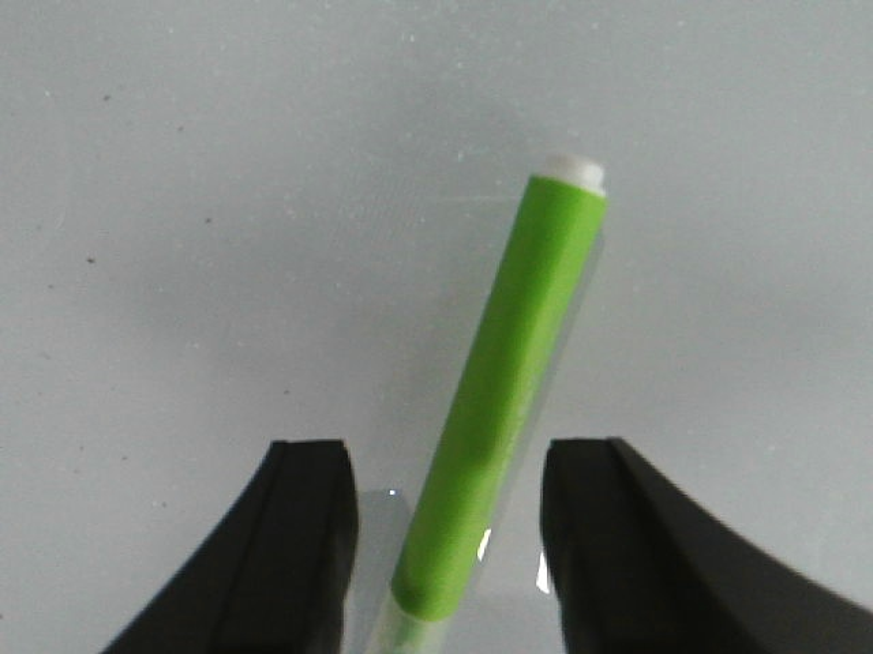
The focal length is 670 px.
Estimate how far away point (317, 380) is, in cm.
15.1
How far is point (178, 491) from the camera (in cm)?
15.8
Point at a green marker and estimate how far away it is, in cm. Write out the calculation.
Pixel: (562, 207)
Endpoints: (455, 398), (525, 422)
Apparent span = sqrt((525 - 455)**2 + (422 - 398)**2) = 74 px
True span ~ 1.5 cm
Depth = focal length * true span / apparent span = 670 * 1.5 / 74 = 13.6 cm
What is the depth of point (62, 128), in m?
0.151
